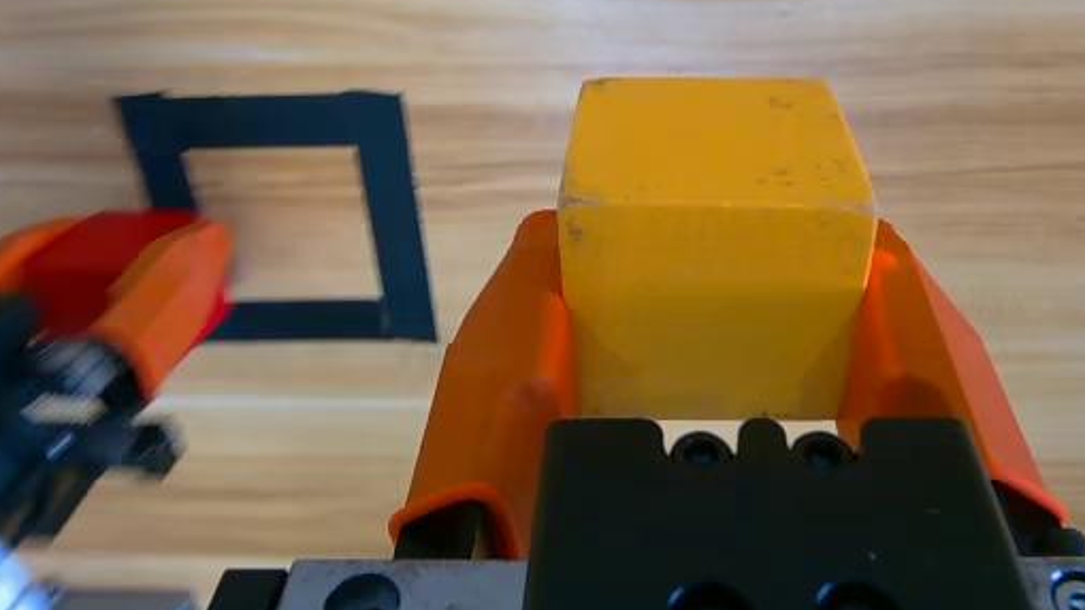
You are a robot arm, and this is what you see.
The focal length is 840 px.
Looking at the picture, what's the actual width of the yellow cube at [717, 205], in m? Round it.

Somewhere near 0.04m.

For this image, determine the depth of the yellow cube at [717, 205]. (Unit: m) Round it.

Somewhere near 0.11m.

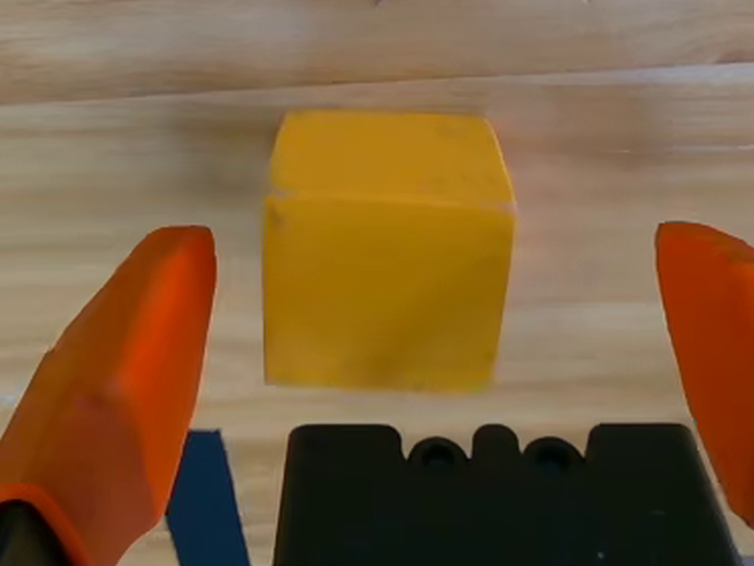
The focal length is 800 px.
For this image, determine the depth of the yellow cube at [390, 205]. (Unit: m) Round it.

Somewhere near 0.12m.

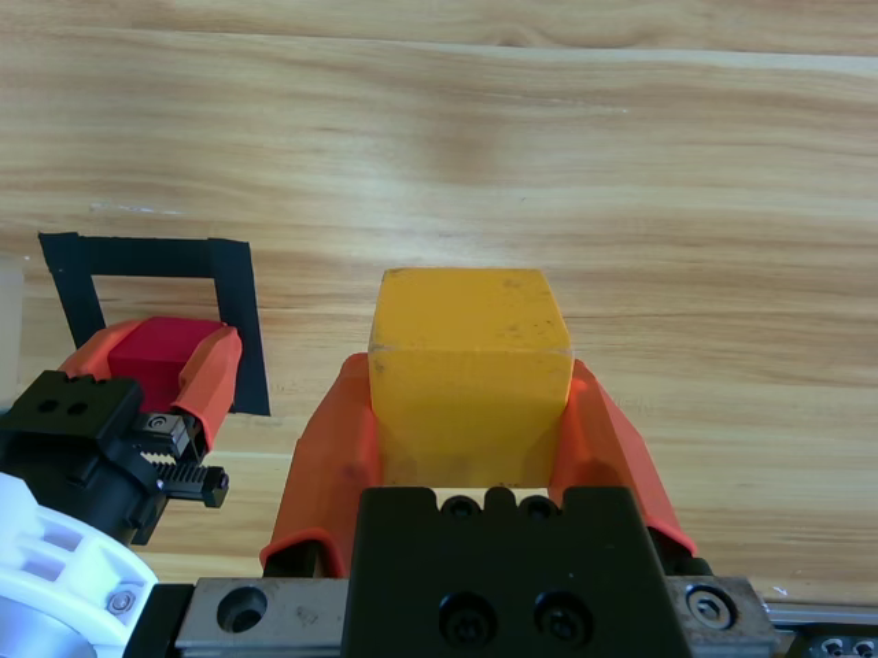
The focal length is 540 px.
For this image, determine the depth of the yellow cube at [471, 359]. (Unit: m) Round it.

Somewhere near 0.11m.

